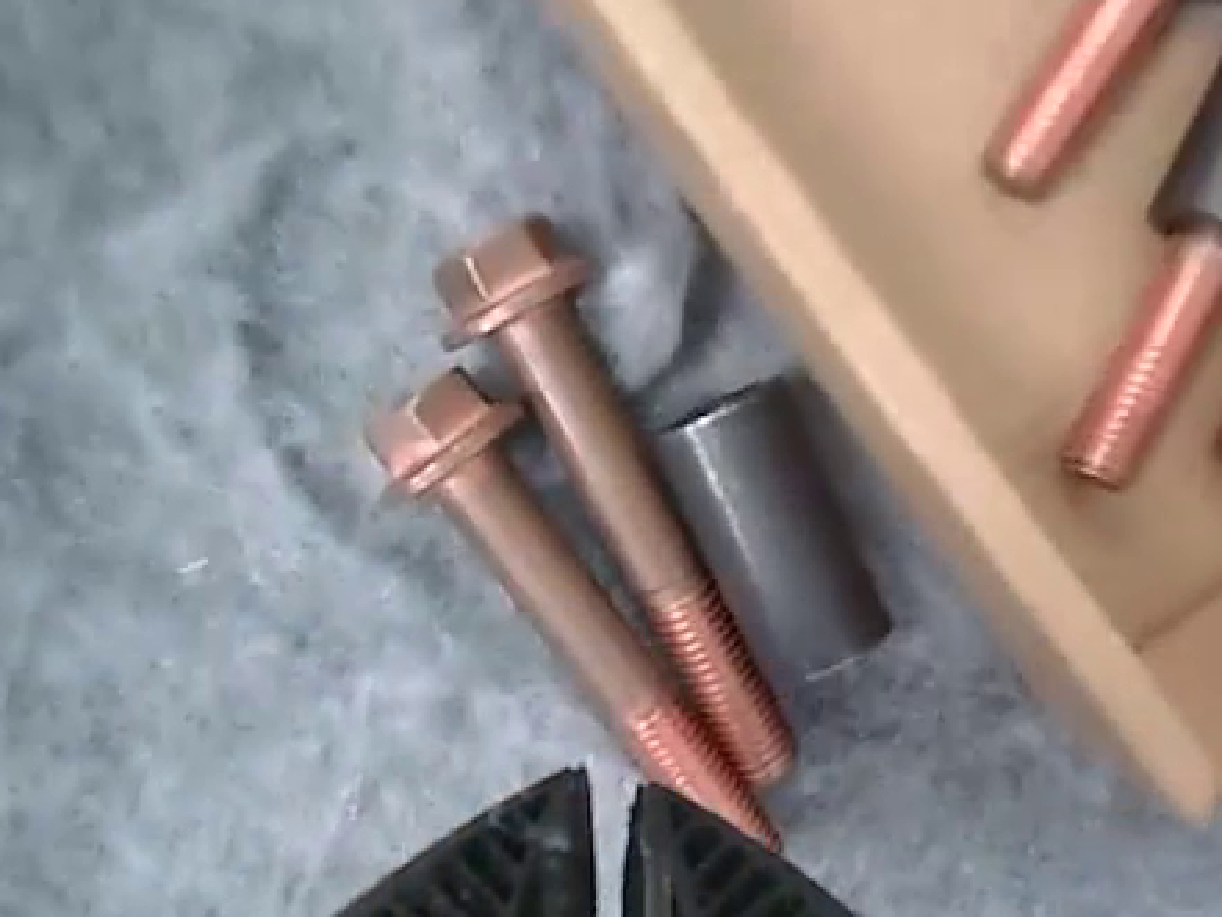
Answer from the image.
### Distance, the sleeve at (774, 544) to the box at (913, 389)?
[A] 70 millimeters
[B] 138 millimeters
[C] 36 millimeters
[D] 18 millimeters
[C]

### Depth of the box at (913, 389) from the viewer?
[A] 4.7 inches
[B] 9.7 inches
[A]

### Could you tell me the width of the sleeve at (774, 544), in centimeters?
1.8 centimeters

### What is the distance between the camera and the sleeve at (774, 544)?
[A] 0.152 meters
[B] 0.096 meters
[A]

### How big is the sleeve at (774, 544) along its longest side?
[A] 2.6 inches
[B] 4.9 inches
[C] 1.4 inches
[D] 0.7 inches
[C]

